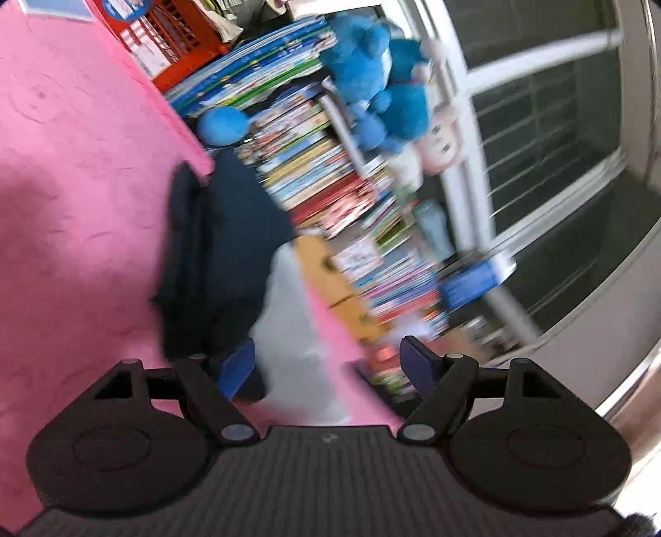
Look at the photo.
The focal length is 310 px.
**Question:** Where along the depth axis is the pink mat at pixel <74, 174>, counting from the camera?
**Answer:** about 15.2 cm

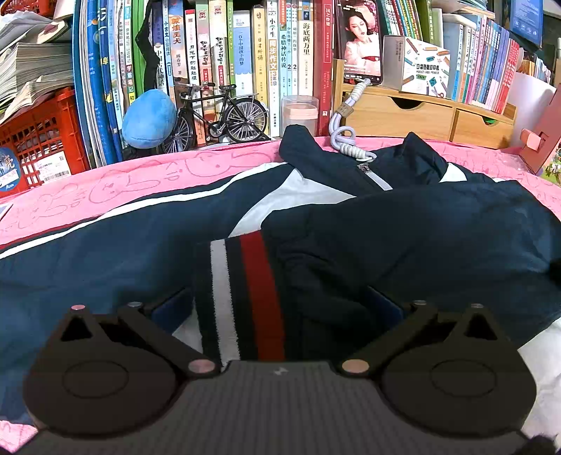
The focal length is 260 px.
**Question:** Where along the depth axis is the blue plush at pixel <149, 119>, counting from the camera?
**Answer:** about 26.3 cm

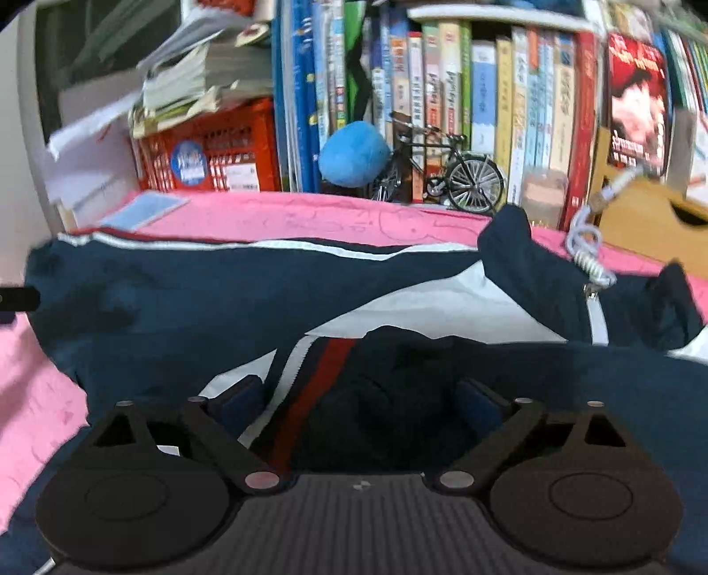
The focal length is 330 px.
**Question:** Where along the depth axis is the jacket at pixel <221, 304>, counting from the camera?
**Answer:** about 21.9 cm

